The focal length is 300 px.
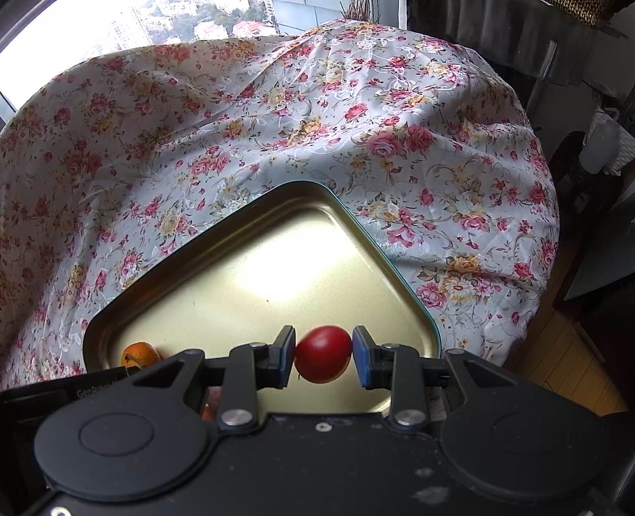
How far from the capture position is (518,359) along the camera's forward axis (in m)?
0.550

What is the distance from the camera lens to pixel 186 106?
356 millimetres

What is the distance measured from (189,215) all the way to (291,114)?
0.177 meters

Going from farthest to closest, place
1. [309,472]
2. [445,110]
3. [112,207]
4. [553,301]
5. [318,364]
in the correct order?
[553,301] → [112,207] → [445,110] → [318,364] → [309,472]

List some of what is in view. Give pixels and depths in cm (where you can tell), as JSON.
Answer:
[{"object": "wooden floor", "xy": [575, 349]}, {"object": "red fruit", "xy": [323, 354], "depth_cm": 13.5}]

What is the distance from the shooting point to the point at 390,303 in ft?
0.765

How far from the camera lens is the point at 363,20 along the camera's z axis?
2.452 ft

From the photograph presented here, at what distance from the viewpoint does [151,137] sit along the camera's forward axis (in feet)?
1.161

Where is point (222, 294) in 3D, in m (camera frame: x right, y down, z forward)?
(-0.095, 0.031, 0.260)

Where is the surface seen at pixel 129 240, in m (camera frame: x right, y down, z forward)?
(-0.247, -0.025, 0.312)

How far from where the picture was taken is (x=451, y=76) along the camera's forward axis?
266mm

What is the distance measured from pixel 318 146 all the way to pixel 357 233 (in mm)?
96

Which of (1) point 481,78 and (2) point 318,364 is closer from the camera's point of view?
(2) point 318,364

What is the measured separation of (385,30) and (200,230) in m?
0.389

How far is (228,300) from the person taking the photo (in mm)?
257

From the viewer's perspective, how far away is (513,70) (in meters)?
0.341

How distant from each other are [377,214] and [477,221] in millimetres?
99

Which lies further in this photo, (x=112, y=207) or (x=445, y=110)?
(x=112, y=207)
